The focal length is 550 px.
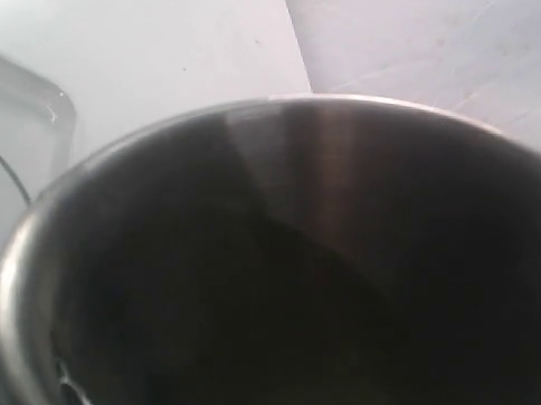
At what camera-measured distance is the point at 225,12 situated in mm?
729

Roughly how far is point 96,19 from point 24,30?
0.299 feet

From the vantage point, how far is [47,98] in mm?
413

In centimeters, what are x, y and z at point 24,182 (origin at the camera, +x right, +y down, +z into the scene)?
(-15.5, -1.3, 36.0)

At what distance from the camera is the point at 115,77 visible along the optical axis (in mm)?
486

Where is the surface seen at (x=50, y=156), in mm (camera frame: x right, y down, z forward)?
(-149, -31, 387)

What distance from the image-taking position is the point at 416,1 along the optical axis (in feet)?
2.34

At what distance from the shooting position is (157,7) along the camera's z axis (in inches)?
23.72

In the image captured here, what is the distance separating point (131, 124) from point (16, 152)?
4.56 inches

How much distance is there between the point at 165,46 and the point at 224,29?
0.15m

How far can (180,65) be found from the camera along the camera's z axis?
577 millimetres

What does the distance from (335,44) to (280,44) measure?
0.08m

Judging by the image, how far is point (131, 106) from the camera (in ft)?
1.58

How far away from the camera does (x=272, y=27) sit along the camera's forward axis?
2.719ft

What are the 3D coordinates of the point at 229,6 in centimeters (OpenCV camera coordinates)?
(-5.5, -26.7, 74.8)

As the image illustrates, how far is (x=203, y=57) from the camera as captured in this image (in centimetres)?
62.5

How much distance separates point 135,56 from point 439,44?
1.238 feet

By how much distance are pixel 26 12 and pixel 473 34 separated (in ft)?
1.58
